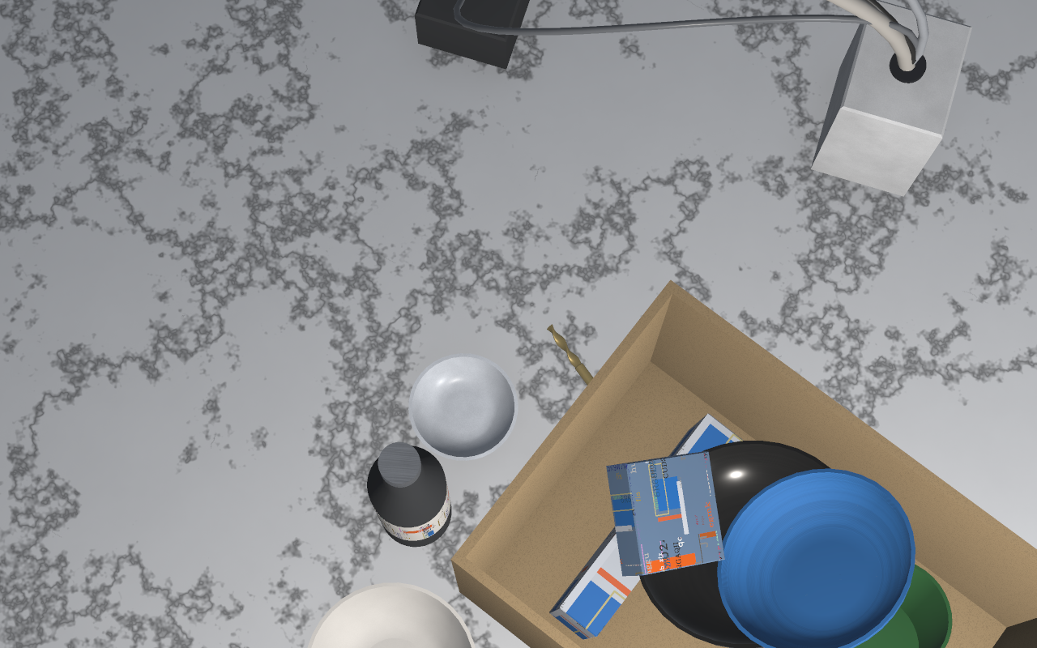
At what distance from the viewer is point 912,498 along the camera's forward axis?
1.336 meters

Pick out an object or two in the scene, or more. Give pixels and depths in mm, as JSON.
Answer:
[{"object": "bottle", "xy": [410, 494], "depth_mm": 1310}]

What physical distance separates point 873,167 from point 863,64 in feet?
0.381

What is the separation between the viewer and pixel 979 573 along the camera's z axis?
1383 mm

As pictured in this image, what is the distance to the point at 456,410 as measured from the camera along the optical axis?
59.32 inches

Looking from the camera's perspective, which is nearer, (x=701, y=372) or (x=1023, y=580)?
(x=1023, y=580)

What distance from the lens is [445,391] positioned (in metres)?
1.511

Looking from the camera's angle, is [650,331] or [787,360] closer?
[650,331]

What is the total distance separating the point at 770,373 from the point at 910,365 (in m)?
0.259

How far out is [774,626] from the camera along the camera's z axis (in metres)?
1.291

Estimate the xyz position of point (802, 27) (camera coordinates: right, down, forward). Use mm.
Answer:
(254, -266, 1600)

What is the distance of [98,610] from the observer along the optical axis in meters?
1.468

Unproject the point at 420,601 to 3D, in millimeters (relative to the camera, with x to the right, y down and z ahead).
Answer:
(-79, 224, 1441)

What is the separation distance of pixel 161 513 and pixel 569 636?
354 millimetres

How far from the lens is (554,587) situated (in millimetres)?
1471

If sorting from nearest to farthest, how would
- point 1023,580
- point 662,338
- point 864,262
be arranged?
point 1023,580 < point 662,338 < point 864,262

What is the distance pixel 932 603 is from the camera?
1402mm

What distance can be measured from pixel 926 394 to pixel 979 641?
0.688 feet
